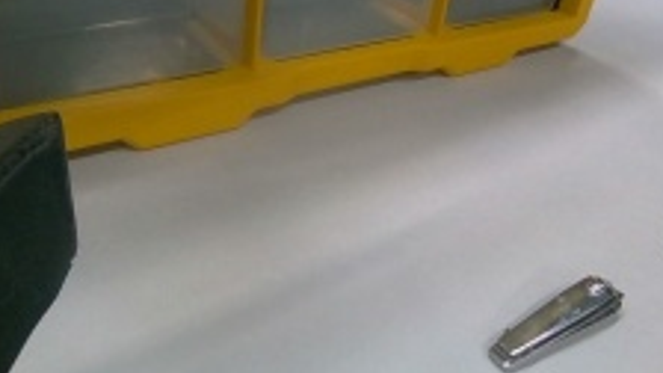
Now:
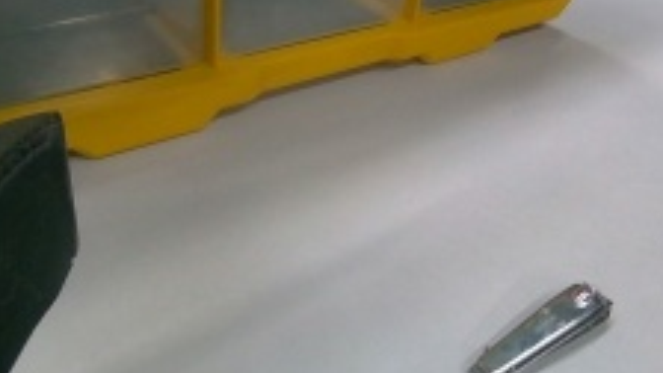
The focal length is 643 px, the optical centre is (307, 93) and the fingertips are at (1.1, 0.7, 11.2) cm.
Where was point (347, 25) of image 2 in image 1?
[375, 36]
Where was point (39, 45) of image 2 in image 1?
[94, 43]
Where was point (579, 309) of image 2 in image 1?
[592, 299]
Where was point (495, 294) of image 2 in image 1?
[514, 284]
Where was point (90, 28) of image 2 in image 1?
[135, 30]
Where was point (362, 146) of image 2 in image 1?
[388, 149]
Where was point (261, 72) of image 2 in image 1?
[295, 77]
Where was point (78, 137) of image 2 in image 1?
[124, 130]
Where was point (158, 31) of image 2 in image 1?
[199, 35]
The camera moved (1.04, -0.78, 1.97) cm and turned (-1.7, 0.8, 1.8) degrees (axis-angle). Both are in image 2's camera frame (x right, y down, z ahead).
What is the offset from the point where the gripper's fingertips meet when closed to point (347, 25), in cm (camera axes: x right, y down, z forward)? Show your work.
Same point in image 1: (375, 36)
Lens distortion: small
Without the rotation = (375, 36) rotated by (1.7, -0.8, -1.8) degrees = (364, 15)
Parallax in x = 364 − 347 = 17 px
Pixels from centre = 364 − 307 = 57 px
Depth = (focal length × move right − pixels from centre × move ahead) ÷ parallax = (643 × 1.04 − 57 × 1.97) ÷ 17 = (668.72 − 112.29) ÷ 17 = 556.43 ÷ 17 = 32.7 cm
Right of the camera = (x − centre x) × depth ÷ focal length = (347 − 307) × 32.7 ÷ 643 = 2.0 cm
Down from the camera = (y − centre y) × depth ÷ focal length = (25 − 93) × 32.7 ÷ 643 = -3.5 cm
Offset = (right, down, depth) − fingertips = (2.0, -3.5, 32.7) − (1.1, 0.7, 11.2) = (0.9, -4.2, 21.5) cm
Between the fingers? no
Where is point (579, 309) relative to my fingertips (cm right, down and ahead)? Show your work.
Same point in image 1: (592, 299)
Lens distortion: small
Without the rotation = (592, 299) rotated by (1.7, -0.8, -1.8) degrees = (585, 268)
Parallax in y = 268 − 309 = -41 px
Pixels from centre = 268 − 93 = 175 px
Depth = (focal length × move down − pixels from centre × move ahead) ÷ parallax = (643 × (-0.78) − 175 × 1.97) ÷ (-41) = (-501.54 − 344.75) ÷ (-41) = -846.29 ÷ (-41) = 20.6 cm
Right of the camera = (x − centre x) × depth ÷ focal length = (579 − 307) × 20.6 ÷ 643 = 8.7 cm
Down from the camera = (y − centre y) × depth ÷ focal length = (309 − 93) × 20.6 ÷ 643 = 6.9 cm
Offset = (right, down, depth) − fingertips = (8.7, 6.9, 20.6) − (1.1, 0.7, 11.2) = (7.6, 6.2, 9.4) cm
Between the fingers? no
